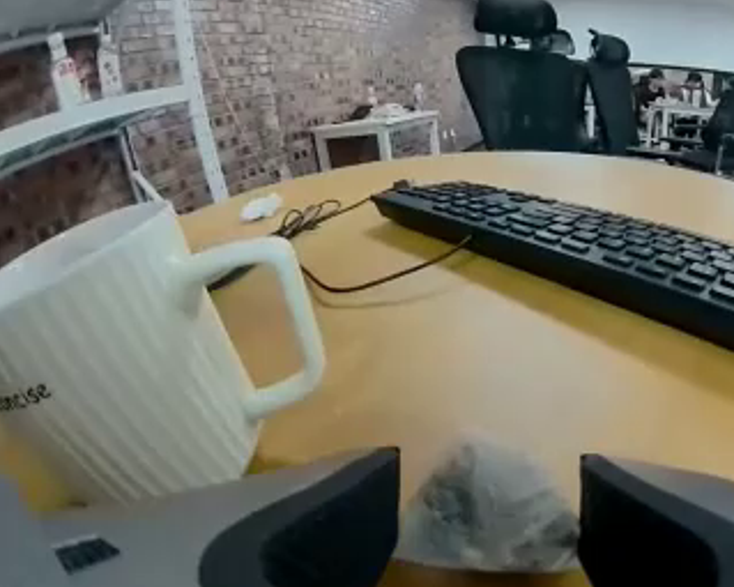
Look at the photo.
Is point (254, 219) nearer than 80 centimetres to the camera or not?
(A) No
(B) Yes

B

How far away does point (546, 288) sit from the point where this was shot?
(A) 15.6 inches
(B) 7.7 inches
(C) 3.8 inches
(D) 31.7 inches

B

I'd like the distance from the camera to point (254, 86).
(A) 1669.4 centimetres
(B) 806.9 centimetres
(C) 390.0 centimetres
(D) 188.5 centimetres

D

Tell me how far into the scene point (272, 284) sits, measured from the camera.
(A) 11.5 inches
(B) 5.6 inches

A

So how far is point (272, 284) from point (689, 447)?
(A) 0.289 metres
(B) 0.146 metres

A

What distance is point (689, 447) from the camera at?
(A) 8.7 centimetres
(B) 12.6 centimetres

A

